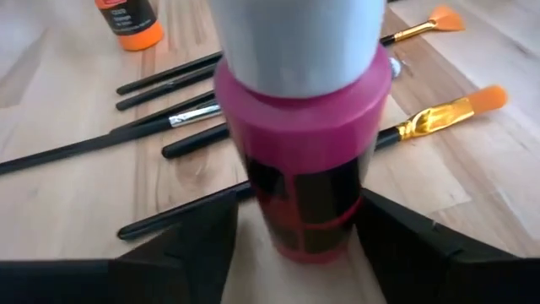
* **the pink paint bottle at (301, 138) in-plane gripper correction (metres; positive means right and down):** [-0.01, -0.04]
